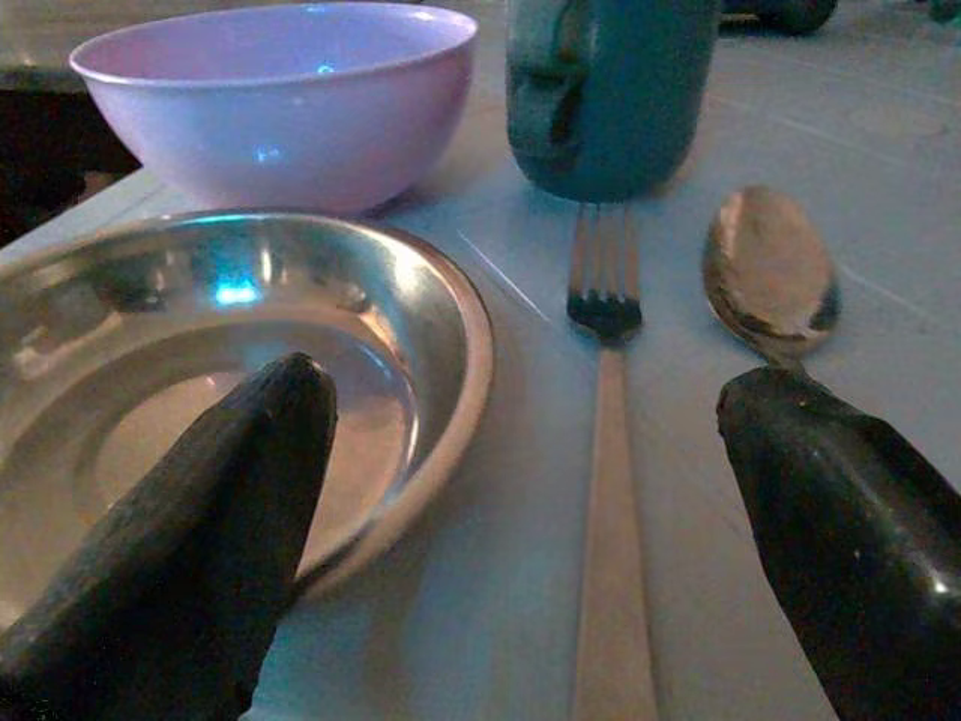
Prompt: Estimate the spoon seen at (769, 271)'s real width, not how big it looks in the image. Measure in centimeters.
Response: 4.6 centimeters

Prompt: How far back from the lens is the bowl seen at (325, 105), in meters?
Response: 0.172 meters

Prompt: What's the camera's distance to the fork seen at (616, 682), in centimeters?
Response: 9.7 centimeters

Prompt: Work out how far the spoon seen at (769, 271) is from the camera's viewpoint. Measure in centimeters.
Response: 17.0 centimeters

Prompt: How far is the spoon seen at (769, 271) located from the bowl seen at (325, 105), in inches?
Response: 5.2 inches

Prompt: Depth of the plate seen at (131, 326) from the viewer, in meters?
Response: 0.169 meters

